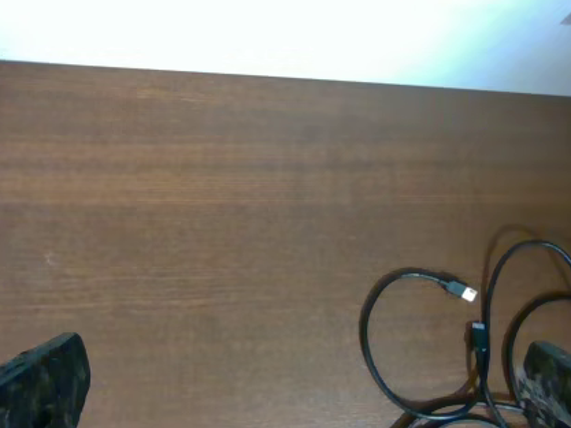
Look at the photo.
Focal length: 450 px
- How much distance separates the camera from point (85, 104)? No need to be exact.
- 45 cm
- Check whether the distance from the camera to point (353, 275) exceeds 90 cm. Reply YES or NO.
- NO
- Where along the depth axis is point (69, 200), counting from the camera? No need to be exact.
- 42 cm
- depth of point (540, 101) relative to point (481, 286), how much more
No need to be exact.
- 9 cm
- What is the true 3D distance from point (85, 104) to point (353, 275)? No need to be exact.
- 32 cm
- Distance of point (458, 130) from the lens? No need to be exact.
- 51 cm
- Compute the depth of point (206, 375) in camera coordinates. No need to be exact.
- 40 cm
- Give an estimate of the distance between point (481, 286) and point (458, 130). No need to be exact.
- 18 cm
